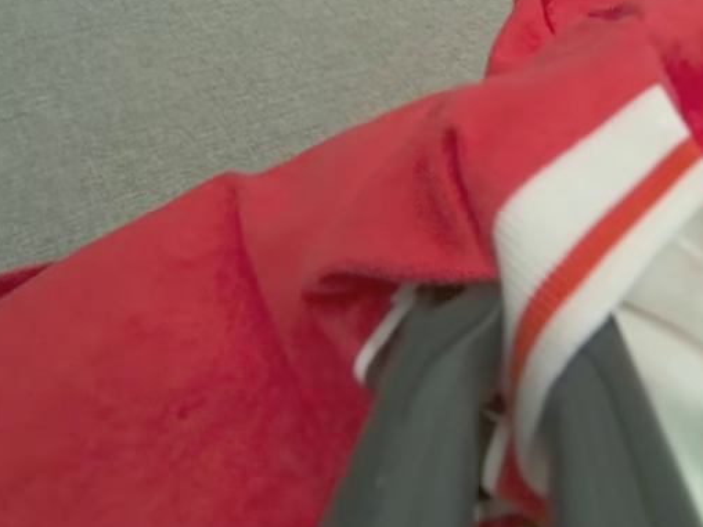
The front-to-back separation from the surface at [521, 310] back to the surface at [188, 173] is 126 millimeters.
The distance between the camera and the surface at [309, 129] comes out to 215 millimeters.
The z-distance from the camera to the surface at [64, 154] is 206 millimeters.
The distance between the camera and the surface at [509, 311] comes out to 78 millimeters.
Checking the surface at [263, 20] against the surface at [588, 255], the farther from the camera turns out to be the surface at [263, 20].
